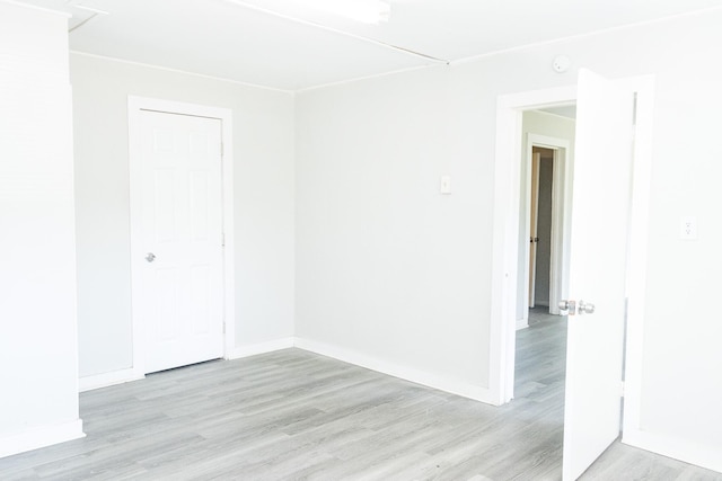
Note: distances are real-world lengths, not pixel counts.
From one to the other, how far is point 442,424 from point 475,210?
4.58 feet

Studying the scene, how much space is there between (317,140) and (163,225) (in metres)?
1.48

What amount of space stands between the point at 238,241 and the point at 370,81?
1710 millimetres

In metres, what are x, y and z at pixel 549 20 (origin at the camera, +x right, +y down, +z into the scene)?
(0.99, -1.15, 3.04)

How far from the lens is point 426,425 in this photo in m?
3.46

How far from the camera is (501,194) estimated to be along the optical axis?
372 cm

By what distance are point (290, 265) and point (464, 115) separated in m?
2.19

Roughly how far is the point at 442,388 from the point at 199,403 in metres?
1.67

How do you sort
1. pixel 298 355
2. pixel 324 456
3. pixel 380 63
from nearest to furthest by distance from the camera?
pixel 324 456, pixel 380 63, pixel 298 355

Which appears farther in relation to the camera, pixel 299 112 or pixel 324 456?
pixel 299 112

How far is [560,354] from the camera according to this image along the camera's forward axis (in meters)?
5.09

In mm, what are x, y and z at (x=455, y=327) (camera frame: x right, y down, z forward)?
(657, 606, 4039)

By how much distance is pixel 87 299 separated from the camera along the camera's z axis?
13.2 feet

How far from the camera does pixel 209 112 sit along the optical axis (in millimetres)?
4621

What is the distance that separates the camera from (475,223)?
12.8 ft

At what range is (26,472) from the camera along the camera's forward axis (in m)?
2.82

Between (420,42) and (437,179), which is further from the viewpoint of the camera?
(437,179)

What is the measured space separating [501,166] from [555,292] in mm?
3711

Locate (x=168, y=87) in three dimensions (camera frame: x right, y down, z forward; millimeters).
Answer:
(-1454, -1160, 4379)

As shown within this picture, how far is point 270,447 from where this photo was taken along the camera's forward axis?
3.13m

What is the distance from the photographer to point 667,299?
3.04 metres

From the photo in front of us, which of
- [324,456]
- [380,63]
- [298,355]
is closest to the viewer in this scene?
[324,456]

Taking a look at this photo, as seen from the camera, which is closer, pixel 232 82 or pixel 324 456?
pixel 324 456
